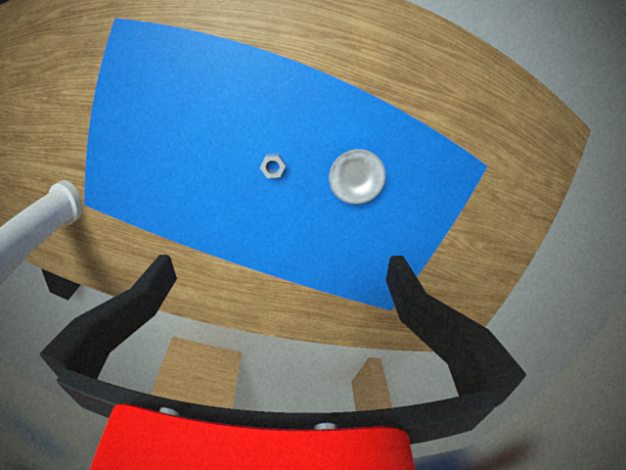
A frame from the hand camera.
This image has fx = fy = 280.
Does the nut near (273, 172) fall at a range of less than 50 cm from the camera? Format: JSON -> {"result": true}
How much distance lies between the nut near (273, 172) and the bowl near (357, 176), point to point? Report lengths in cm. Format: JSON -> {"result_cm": 12.6}
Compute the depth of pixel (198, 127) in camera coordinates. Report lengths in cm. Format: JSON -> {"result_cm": 36.4}
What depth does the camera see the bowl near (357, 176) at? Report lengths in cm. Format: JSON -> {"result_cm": 40.8}
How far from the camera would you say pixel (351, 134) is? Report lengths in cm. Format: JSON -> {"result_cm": 38.0}
